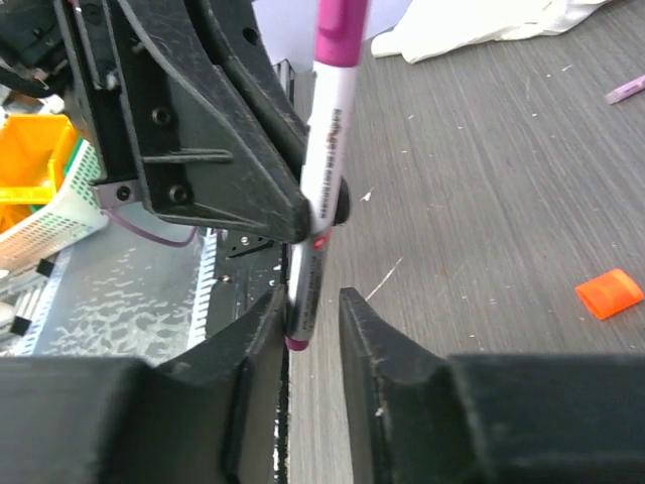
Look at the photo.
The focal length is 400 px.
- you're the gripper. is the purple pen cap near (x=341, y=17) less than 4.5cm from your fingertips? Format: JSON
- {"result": false}
